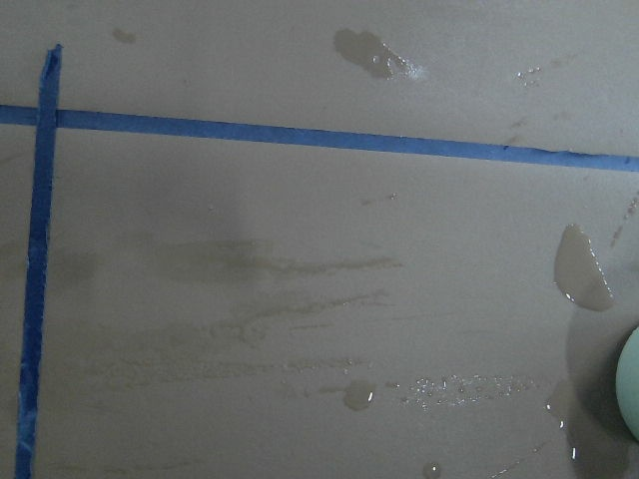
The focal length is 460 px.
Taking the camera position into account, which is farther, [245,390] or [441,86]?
[441,86]

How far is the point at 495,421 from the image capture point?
0.287 meters

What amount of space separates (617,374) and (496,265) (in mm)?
108

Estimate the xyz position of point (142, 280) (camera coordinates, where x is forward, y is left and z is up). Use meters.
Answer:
(0.257, 0.098, -0.021)

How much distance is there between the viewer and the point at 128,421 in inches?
9.96

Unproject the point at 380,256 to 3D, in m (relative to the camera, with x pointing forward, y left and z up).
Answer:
(0.279, -0.037, -0.009)

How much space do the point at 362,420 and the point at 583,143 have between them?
22.7cm

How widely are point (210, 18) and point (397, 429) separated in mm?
265

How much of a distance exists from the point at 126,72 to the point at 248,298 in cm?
14.4

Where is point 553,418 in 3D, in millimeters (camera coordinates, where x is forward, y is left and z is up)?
(294, -148, -112)

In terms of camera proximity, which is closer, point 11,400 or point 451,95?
point 11,400

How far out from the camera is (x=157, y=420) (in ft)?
0.838

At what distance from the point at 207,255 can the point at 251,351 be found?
0.060m

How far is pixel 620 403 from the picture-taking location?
29.5cm

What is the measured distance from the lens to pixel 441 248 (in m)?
0.286

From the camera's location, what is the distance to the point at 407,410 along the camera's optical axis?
279mm

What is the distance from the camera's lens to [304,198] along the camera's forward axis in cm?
27.3

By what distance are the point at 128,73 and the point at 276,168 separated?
0.318 feet

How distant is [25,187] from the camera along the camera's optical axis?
249 millimetres

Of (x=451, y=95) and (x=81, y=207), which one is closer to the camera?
(x=81, y=207)

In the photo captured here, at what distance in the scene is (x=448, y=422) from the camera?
0.282 meters
